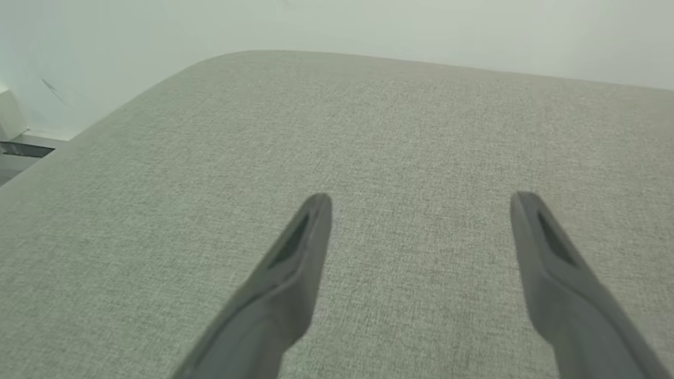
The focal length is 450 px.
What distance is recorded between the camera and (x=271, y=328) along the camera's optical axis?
0.261ft

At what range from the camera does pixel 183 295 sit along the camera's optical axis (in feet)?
0.77

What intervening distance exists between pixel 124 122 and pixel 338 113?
17.7 centimetres

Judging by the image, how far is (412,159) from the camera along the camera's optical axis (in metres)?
0.30

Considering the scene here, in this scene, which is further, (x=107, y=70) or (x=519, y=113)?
(x=107, y=70)

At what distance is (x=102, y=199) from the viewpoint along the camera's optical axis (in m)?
0.31

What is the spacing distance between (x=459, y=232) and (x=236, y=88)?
0.27 metres

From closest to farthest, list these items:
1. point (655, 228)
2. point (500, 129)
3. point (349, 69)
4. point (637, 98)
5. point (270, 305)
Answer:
point (270, 305)
point (655, 228)
point (500, 129)
point (637, 98)
point (349, 69)

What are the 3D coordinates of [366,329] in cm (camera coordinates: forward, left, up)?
(20.8, -1.4, -6.4)

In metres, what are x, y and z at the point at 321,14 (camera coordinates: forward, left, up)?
(0.636, 0.021, 0.250)

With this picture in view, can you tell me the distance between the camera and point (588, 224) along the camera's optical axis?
23.3 centimetres

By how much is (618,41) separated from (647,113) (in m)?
0.26

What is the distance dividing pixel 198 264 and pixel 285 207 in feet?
0.18

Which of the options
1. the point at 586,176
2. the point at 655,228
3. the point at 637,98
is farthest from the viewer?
the point at 637,98

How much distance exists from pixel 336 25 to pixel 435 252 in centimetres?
48.9

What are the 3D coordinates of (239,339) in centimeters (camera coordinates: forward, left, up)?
(7.4, 1.5, -2.3)

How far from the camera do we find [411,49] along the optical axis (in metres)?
0.62

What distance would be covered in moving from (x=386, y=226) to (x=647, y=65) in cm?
51.0

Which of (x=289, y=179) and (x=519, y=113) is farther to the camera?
(x=519, y=113)

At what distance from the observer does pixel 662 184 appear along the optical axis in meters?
0.25

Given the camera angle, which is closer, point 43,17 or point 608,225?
point 608,225

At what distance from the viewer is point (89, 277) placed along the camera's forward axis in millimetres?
253

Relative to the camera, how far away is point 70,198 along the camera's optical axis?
0.32 meters
